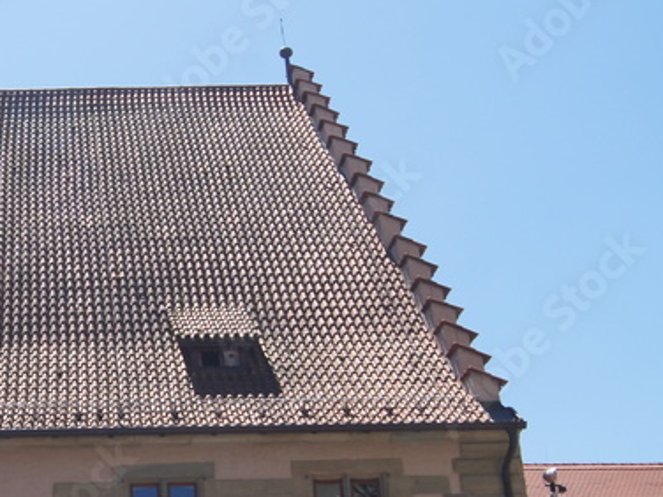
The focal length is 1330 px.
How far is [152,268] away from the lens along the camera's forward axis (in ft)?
63.1

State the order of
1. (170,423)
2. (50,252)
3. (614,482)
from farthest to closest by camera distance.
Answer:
1. (614,482)
2. (50,252)
3. (170,423)

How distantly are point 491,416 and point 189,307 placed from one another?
4371 mm

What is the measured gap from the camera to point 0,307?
18109 millimetres

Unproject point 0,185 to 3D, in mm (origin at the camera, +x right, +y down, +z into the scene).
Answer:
(-5264, -1021, 20875)

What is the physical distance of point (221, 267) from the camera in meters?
19.5

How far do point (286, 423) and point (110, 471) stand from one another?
7.39 ft

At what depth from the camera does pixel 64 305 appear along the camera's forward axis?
1827 centimetres

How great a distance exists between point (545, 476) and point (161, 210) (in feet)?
47.7

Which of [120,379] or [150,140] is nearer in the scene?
[120,379]

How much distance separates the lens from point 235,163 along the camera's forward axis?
871 inches

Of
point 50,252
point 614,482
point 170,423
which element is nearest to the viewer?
point 170,423

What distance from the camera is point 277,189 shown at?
21.4 metres

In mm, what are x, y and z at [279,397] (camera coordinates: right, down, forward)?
(-662, 1891, 16962)

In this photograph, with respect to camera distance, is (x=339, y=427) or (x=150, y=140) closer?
(x=339, y=427)

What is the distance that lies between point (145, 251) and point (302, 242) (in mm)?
2360

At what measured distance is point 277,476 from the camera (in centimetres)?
1643

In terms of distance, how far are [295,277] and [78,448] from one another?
4.64 meters

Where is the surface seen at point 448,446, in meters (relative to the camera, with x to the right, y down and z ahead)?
(1.43, 2.46, 16.83)

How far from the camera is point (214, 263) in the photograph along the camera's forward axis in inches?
768

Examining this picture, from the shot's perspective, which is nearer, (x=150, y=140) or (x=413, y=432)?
(x=413, y=432)

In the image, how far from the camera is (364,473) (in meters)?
16.6

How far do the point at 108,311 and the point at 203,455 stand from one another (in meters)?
2.98
